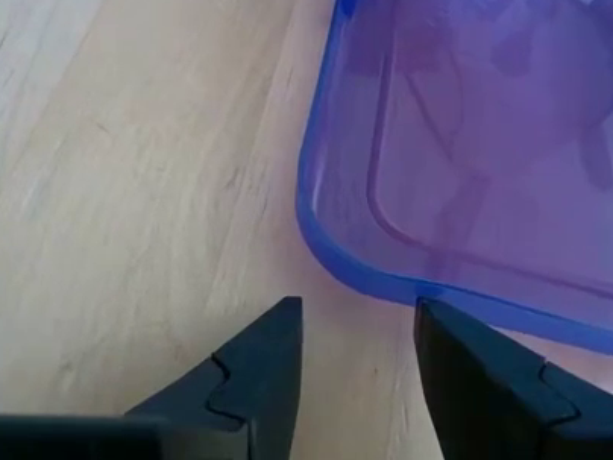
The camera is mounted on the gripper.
Which object has the greater depth, the surface at (474, 406) or the surface at (437, 97)? Answer: The surface at (437, 97).
Work out how far the surface at (173, 387) is from the camera's viewpoint. In cm, please. Answer: 6.5 cm.
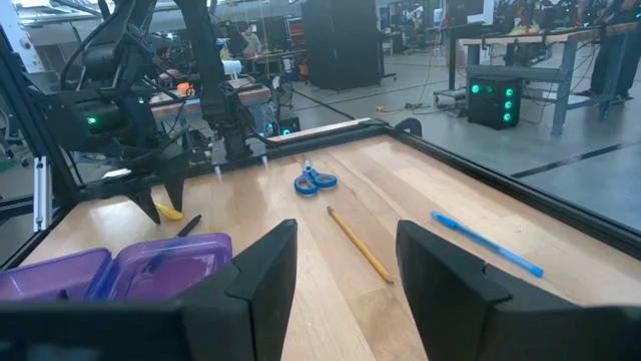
Which object has the greater depth, the surface at (249, 116) or the surface at (337, 310)? Answer: The surface at (249, 116).
Work out how far the surface at (175, 291) is from the camera's viewpoint. In cm, please. Answer: 36.3 cm.
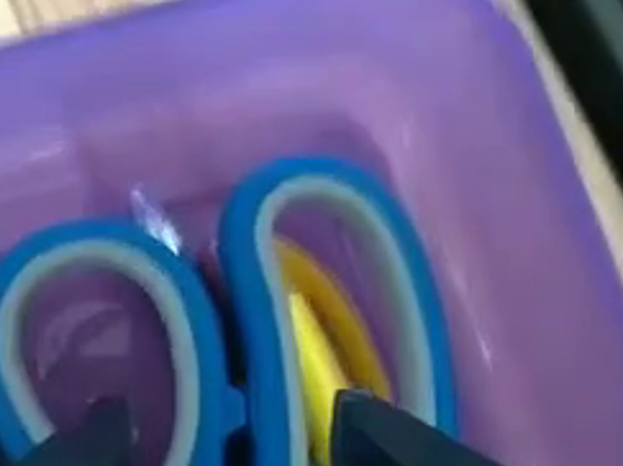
Which object has the greater depth, the surface at (429, 37) or the surface at (293, 403)? Answer: The surface at (429, 37).
Work out how far the surface at (531, 346) is from the camera's viewpoint. In cm, please. Answer: 14.5 cm.
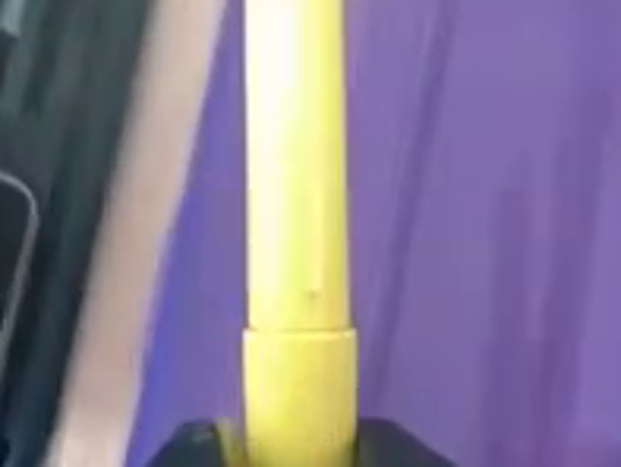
Which object has the greater depth, the surface at (319, 276) or the surface at (565, 86)? Answer: The surface at (565, 86).
Work out how far the surface at (442, 254) is from the camera's viewpoint. In cm, please. Answer: 17.6 cm.
